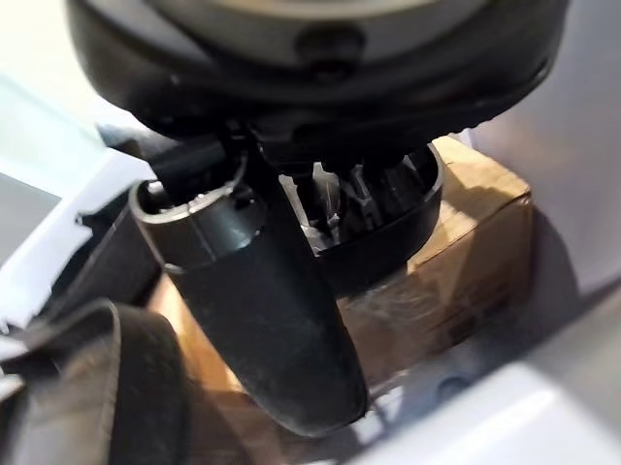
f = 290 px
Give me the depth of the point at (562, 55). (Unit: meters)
Roughly 0.093 m from the viewpoint.
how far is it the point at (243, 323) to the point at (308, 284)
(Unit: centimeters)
About 1.8 cm.
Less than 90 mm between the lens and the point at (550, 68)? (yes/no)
yes
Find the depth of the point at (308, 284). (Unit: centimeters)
Approximately 7.2 cm.
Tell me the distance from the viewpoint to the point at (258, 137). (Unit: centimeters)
Depth: 6.0 cm.
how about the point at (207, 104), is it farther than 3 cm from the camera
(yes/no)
yes
